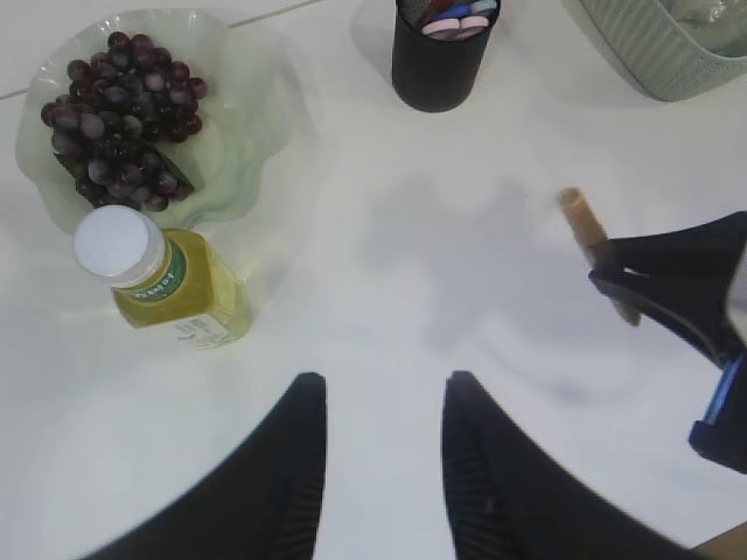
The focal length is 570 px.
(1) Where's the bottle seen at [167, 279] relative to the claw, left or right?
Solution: For the bottle seen at [167, 279], it's left.
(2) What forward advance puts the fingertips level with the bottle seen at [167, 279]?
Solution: About 7.8in.
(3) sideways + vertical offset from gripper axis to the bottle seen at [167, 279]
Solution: Move the gripper 4.7in left and 2.1in down.
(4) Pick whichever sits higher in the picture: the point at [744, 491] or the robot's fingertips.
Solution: The robot's fingertips are higher in the picture.
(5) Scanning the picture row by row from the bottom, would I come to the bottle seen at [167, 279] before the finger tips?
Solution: No.
